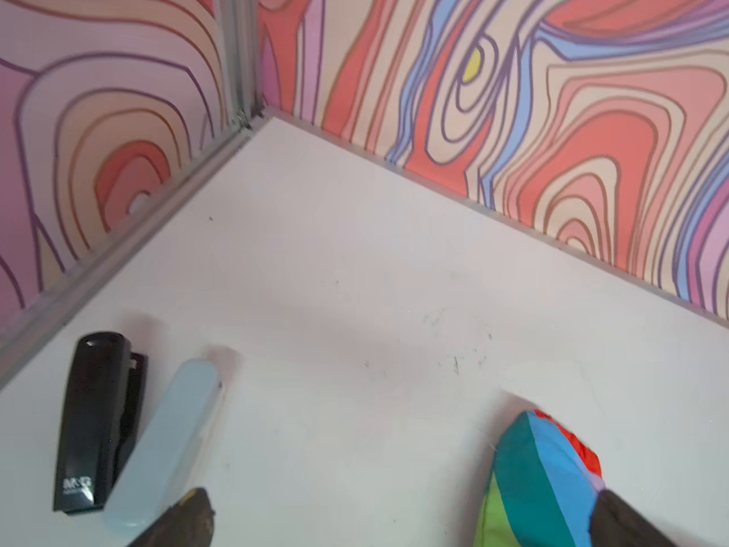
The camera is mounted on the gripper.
gripper lateral delta to the black stapler at column 97, row 420: Left 18 cm
camera range to the black stapler at column 97, row 420: 23 cm
finger alignment to the rainbow fabric at column 536, row 525: Right 10 cm and down 16 cm
fingertips → the pale blue case at column 168, row 443: 20 cm
axial distance tip to the rainbow fabric at column 536, row 525: 10 cm
